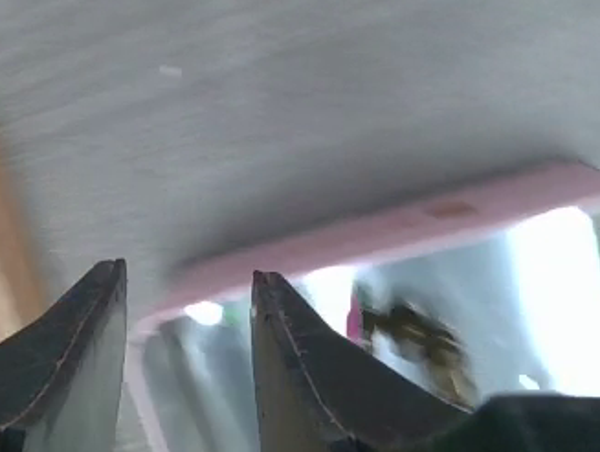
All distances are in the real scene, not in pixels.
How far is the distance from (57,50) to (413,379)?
19.1 centimetres

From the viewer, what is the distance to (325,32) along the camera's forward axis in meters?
0.269

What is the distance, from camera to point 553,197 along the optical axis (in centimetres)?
24.5

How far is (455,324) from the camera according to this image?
291 millimetres

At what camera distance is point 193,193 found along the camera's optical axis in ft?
0.940

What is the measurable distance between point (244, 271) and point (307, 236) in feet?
0.105

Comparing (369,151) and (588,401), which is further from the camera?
(369,151)

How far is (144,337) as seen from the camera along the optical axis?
0.991ft

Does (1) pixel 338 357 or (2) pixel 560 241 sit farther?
(2) pixel 560 241

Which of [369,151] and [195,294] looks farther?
[369,151]

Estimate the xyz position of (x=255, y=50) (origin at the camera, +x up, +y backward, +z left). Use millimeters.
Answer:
(67, -271, 17)

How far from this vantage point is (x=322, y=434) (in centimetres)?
7.0

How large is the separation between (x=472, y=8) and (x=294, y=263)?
111 mm

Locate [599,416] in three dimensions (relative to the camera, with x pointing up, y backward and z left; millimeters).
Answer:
(-9, -37, -14)

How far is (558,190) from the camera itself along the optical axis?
0.252 metres

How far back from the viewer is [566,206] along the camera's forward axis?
9.17 inches

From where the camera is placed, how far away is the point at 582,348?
29.1cm

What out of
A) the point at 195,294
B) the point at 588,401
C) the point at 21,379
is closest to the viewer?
the point at 588,401

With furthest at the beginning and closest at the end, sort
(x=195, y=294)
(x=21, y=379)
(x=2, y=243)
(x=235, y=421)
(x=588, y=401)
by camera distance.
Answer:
(x=235, y=421), (x=2, y=243), (x=195, y=294), (x=21, y=379), (x=588, y=401)

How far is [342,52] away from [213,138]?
5.9 cm

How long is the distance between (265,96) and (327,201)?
0.047m

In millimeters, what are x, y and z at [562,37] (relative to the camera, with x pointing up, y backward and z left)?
(67, -266, -92)

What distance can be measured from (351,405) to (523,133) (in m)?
0.214
